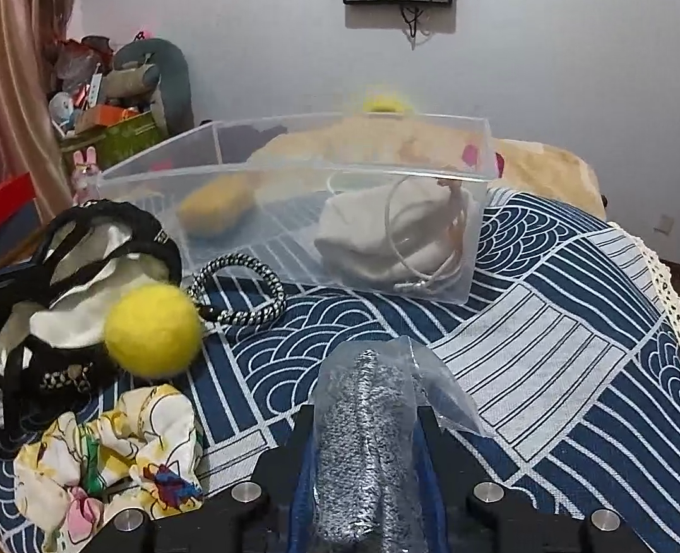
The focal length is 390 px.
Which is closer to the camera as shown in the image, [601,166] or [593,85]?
[593,85]

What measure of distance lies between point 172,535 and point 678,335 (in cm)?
24.9

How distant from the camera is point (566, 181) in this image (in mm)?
660

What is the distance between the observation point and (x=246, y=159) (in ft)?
1.180

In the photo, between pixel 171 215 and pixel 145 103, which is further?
pixel 145 103

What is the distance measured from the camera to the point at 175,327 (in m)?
0.159

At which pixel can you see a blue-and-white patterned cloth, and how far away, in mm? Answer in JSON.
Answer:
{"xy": [576, 347], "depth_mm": 152}

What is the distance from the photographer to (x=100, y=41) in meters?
1.400

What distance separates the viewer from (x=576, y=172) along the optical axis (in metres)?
0.674

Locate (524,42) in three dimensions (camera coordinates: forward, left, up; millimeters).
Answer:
(1137, -650, 888)

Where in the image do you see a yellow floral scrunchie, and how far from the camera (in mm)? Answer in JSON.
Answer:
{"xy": [115, 461], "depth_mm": 119}

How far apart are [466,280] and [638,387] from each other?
0.098m

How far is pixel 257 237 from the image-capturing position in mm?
212

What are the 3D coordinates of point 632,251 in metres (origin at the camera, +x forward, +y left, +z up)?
(0.219, -0.205, 0.024)

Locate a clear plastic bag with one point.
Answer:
(367, 455)

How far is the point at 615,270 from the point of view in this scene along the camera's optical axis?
0.192m

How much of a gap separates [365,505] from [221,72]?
183.1cm

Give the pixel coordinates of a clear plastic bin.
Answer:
(310, 158)

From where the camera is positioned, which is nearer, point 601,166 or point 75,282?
point 75,282

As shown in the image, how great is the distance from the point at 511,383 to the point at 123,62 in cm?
203.7

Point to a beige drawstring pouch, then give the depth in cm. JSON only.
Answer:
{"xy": [374, 234], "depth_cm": 19.0}

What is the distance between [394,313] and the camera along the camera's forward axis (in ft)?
0.632
